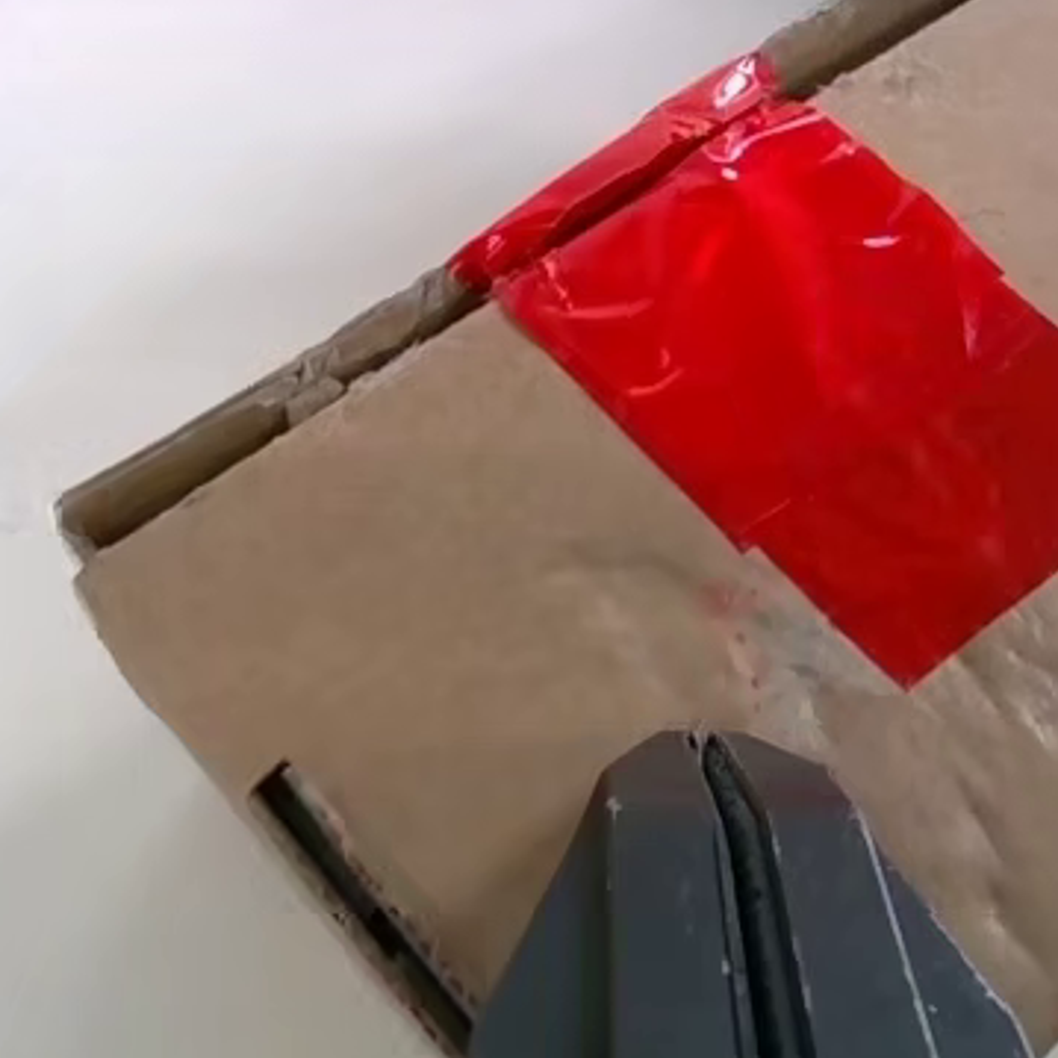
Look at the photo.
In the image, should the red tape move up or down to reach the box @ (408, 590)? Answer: down
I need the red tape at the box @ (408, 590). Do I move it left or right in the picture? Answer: left
